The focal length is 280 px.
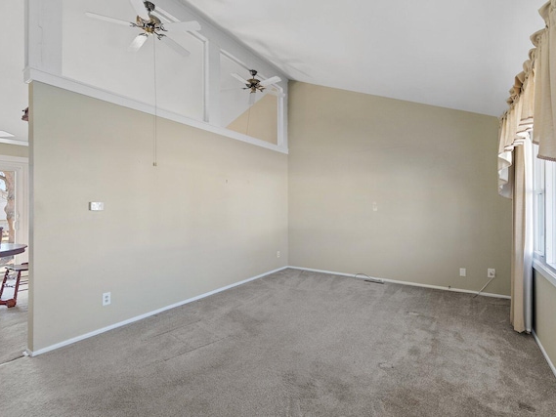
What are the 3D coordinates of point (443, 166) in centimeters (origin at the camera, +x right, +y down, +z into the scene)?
(246, -63, 430)

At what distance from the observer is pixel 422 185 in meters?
4.46

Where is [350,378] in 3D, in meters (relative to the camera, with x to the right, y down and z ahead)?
(0.53, 1.25, 2.10)

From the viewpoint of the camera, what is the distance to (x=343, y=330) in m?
2.91

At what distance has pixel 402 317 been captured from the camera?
3.26 m

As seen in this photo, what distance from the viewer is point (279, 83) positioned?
5473mm

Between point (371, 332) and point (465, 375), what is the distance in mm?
852

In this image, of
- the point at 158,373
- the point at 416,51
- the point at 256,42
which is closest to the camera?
the point at 158,373

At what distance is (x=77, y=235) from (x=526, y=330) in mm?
4409

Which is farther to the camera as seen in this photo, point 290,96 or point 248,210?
point 290,96

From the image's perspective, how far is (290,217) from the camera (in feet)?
18.8

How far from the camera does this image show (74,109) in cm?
259

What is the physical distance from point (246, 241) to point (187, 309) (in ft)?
5.13

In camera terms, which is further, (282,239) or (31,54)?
(282,239)

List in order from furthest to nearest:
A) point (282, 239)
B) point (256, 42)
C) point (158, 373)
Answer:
point (282, 239)
point (256, 42)
point (158, 373)

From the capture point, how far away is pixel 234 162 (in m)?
4.45

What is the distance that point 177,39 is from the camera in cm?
394

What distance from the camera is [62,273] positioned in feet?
8.20

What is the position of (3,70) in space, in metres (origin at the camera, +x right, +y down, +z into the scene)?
(-3.76, -1.88, 3.72)

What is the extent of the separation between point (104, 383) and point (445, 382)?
96.7 inches

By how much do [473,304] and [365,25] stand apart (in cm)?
353

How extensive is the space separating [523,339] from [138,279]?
391cm

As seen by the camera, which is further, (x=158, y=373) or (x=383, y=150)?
(x=383, y=150)
